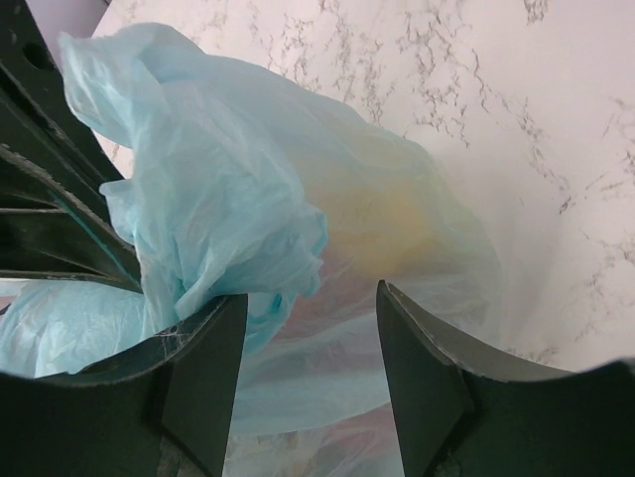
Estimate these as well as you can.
[request] What is the distance between the camera and the point at (627, 127)?
[reply] 26.2 cm
[request] Tell me the distance between the point at (517, 282) and the point at (567, 252).
[reply] 3.6 cm
[request] Estimate the distance that separates the point at (627, 127) and the point at (528, 342).
[reply] 16.2 cm
[request] From the camera's point of view, which is nearer: the point at (528, 342) or the point at (475, 190)?
[reply] the point at (528, 342)
[request] The point at (517, 282): less than 11 cm from camera? Answer yes or no.
[reply] no
